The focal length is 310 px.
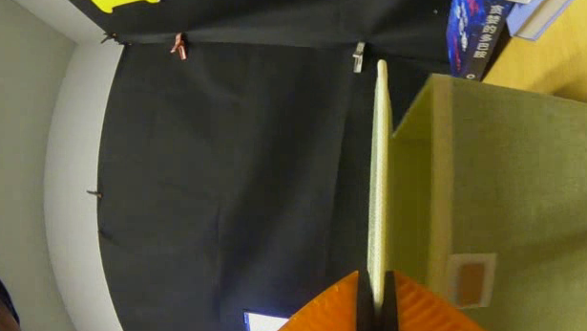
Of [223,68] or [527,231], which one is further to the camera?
[223,68]

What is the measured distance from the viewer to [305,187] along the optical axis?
39.67 inches

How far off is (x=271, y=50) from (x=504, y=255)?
1.068 meters

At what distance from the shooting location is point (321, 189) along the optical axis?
0.993 metres

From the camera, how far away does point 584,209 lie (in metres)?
0.133

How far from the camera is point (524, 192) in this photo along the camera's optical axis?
0.143 meters

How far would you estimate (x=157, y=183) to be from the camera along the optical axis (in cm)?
116.1

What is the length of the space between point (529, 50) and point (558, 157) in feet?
0.818

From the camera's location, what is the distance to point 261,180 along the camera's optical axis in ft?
3.449

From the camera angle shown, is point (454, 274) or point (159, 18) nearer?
point (454, 274)

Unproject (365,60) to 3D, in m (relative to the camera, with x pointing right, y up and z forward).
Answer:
(0.221, 0.391, 0.949)

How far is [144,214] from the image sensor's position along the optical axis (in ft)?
3.852

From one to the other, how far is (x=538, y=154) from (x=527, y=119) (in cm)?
2.6

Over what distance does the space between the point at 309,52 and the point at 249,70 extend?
0.228 m

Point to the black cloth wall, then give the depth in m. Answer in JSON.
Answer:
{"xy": [238, 169], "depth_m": 1.074}

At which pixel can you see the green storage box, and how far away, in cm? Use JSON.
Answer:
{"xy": [534, 208], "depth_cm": 14.0}

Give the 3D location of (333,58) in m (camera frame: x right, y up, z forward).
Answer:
(0.120, 0.405, 0.982)

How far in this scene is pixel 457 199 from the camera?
0.489 ft

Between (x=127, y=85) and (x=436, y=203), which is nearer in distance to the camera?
(x=436, y=203)
